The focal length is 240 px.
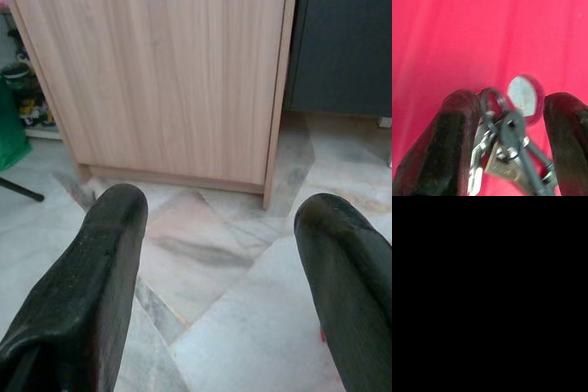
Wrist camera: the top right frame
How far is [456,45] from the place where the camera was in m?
0.127

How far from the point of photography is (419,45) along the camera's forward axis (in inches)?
4.63

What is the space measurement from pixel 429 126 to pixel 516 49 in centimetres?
8.9

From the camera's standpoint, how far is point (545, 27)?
159mm

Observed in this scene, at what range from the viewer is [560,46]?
163 mm

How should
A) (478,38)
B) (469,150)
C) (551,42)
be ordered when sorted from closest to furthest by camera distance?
(469,150) < (478,38) < (551,42)

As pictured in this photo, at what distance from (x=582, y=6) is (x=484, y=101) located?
118 mm

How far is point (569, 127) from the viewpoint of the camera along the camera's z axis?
0.241 feet

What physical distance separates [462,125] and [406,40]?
0.211 ft

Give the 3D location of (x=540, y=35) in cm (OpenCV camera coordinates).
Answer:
(3.4, -4.2, 15.6)

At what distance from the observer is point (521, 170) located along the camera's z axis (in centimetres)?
12.7

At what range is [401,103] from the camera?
0.110m

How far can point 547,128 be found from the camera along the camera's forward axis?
104 mm

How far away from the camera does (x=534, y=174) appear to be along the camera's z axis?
0.423 ft

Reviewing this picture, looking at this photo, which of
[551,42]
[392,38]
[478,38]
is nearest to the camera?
[392,38]

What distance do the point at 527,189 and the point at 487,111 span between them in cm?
4.9

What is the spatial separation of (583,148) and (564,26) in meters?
0.124

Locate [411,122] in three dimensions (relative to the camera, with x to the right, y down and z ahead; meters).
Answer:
(-0.037, 0.011, 0.111)

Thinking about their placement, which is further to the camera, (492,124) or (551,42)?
(551,42)

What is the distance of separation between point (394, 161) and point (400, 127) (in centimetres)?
1.5

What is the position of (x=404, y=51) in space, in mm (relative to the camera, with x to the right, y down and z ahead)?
(-41, -23, 114)

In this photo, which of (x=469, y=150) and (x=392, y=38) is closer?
(x=469, y=150)

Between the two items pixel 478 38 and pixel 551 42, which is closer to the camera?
pixel 478 38
